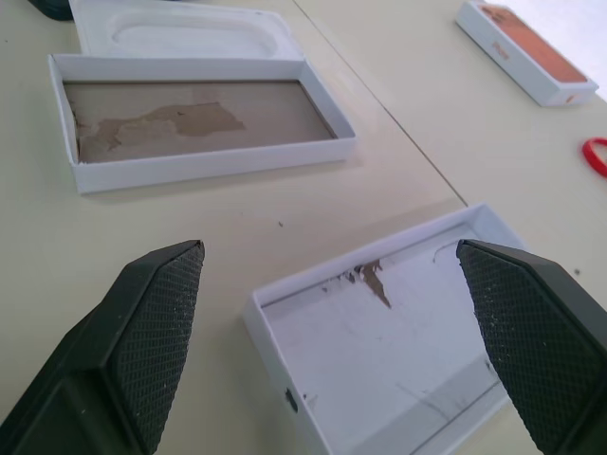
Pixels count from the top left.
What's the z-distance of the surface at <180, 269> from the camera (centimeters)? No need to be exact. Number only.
9

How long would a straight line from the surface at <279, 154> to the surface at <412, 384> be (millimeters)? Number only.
155

